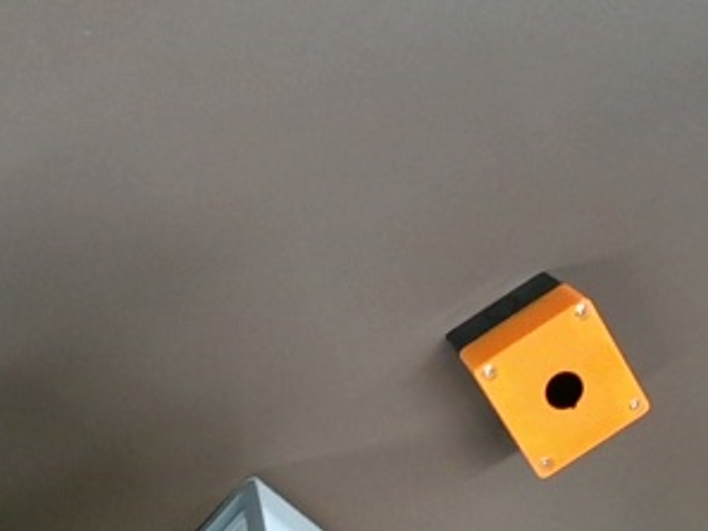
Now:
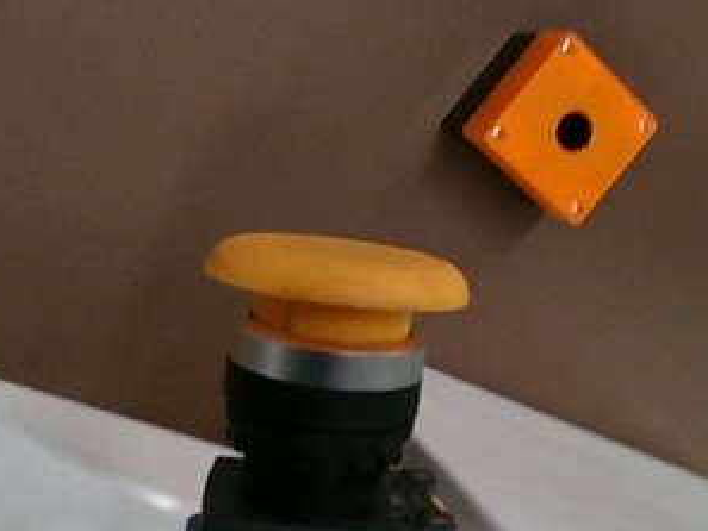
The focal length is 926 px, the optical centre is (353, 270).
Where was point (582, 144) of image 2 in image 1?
[569, 404]
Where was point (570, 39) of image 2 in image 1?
[585, 304]
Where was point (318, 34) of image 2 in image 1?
[352, 220]
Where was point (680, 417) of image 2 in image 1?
out of view
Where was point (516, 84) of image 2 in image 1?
[521, 327]
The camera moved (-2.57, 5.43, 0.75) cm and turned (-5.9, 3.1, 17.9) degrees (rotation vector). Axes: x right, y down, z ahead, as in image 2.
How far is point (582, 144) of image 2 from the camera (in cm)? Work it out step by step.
Same point in image 1: (569, 404)
Lens distortion: small
With the camera's turn undone = (569, 404) rotated by (5.9, -3.1, -17.9) degrees = (532, 245)
Parallax in y = 245 - 144 = 101 px
Pixels from centre = 245 - 270 = -25 px
Depth = (focal length * move down - pixels from centre * move ahead) / parallax = (926 * 5.43 - (-25) * 0.75) / 101 = (5028.18 - (-18.75)) / 101 = 5046.93 / 101 = 50.0 cm
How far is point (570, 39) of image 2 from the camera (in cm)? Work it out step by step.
Same point in image 1: (585, 304)
Lens distortion: small
With the camera's turn undone = (585, 304) rotated by (5.9, -3.1, -17.9) degrees = (519, 145)
Parallax in y = 145 - 39 = 106 px
Pixels from centre = 145 - 270 = -125 px
Depth = (focal length * move down - pixels from centre * move ahead) / parallax = (926 * 5.43 - (-125) * 0.75) / 106 = (5028.18 - (-93.75)) / 106 = 5121.93 / 106 = 48.3 cm
